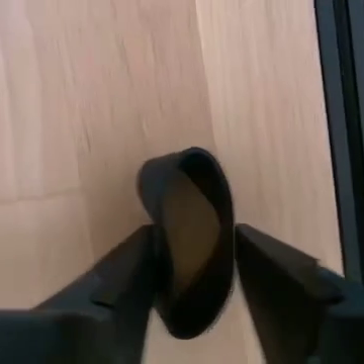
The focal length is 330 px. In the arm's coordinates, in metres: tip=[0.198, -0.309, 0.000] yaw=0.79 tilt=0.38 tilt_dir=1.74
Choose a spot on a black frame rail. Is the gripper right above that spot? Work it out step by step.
Black frame rail: pixel (351, 141)
Where the gripper would land: (191, 242)
Error right in the picture ≈ 0.062 m
Error up in the picture ≈ 0.034 m
Picture right, in the arm's axes = (cos(yaw), sin(yaw)) = (cos(0.79), sin(0.79)) = (0.704, 0.710)
Picture up, in the arm's axes = (-sin(yaw), cos(yaw)) = (-0.710, 0.704)
Move = error right × picture right + error up × picture up = 0.062 × (0.704, 0.710) + 0.034 × (-0.710, 0.704) = (0.020, 0.068) m
Goal = tip + move = (0.198, -0.309) + (0.020, 0.068) = (0.218, -0.241) m
Length of the move = √(0.020² + 0.068²) = 0.071 m
Lined up (within 0.02 m)? 0.071 ≥ 0.02, so no
